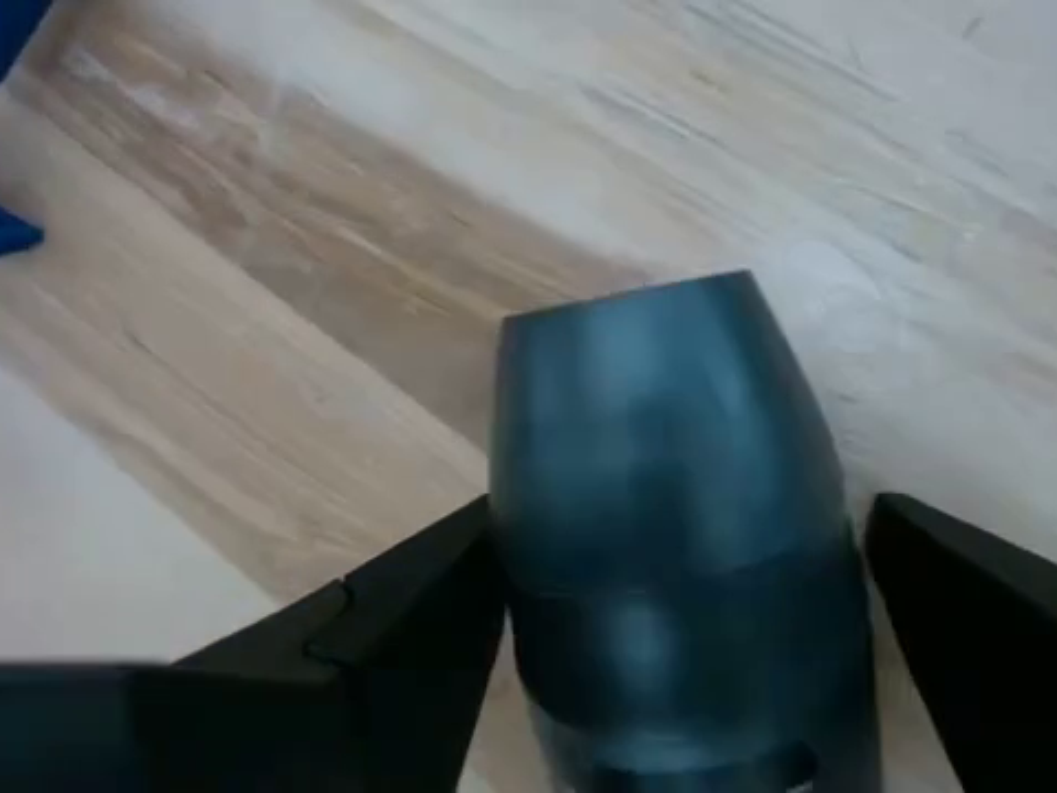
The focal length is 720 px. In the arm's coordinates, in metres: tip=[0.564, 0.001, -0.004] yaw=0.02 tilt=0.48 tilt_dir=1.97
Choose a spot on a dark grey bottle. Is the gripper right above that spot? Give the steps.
Dark grey bottle: at (674, 536)
Going straight down, the gripper lands at: (697, 523)
Error right in the image ≈ 0.000 m
Error up in the image ≈ 0.002 m
Image right, in the arm's axes = (cos(yaw), sin(yaw)) = (cos(0.02), sin(0.02)) = (1.000, 0.020)
Image up, in the arm's axes = (-sin(yaw), cos(yaw)) = (-0.020, 1.000)
Move = error right * image right + error up * image up = 0.000 * (1.000, 0.020) + 0.002 * (-0.020, 1.000) = (0.000, 0.002) m
Target = tip + move = (0.564, 0.001) + (0.000, 0.002) = (0.564, 0.003) m
Distance to move = sqrt(0.000^2 + 0.002^2) = 0.002 m
Lined up (within 0.02 m)? 0.002 < 0.02, so yes
